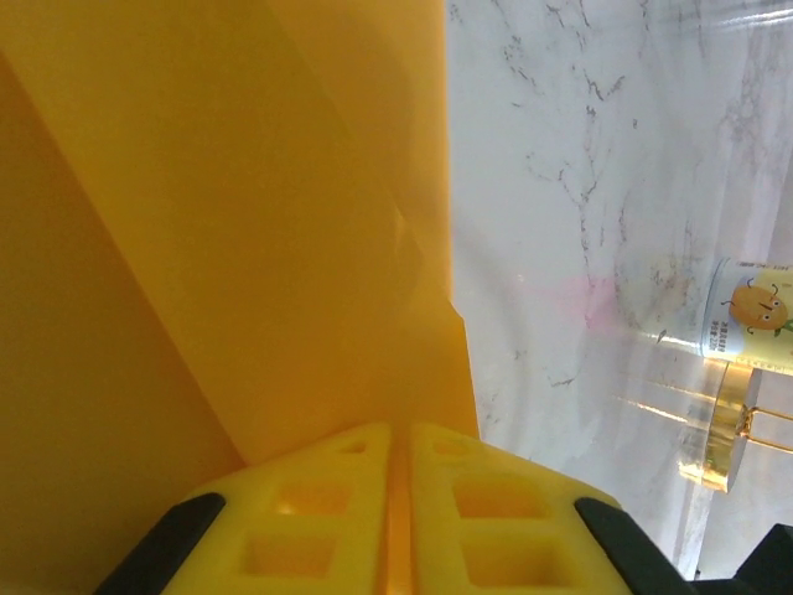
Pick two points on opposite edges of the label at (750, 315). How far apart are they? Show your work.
Real span ≈ 6.8 cm
Edges: (746, 363), (755, 263)
Apparent span = √((755 - 746)² + (363 - 263)²) = 100 px
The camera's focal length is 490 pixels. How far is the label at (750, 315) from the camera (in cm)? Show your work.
Distance = focal length × real span / apparent span = 490 × 6.8 / 100 = 33.3 cm
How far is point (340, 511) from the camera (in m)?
0.068
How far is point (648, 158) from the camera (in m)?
0.188
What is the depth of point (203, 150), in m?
0.062
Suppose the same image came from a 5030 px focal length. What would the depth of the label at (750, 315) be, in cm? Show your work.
Distance = focal length × real span / apparent span = 5030 × 6.8 / 100 = 342.0 cm
